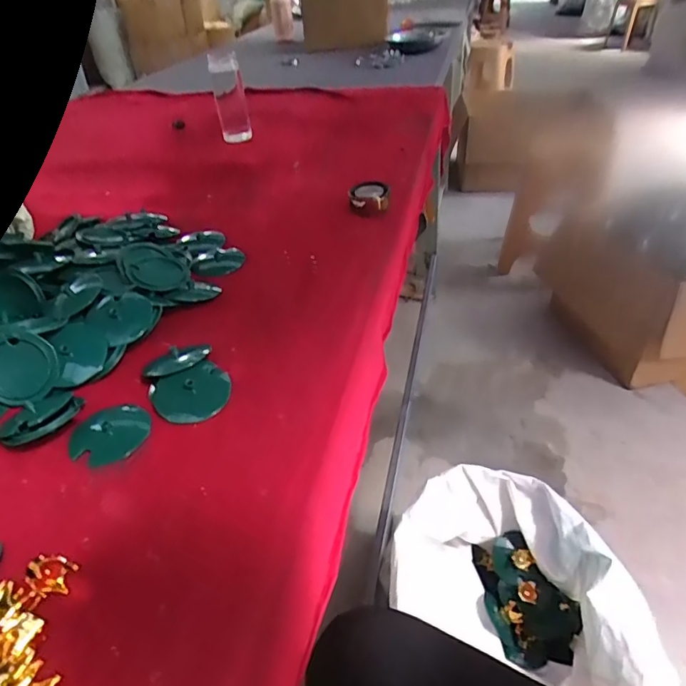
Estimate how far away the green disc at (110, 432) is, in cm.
48.1
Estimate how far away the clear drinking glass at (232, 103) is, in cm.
114.9
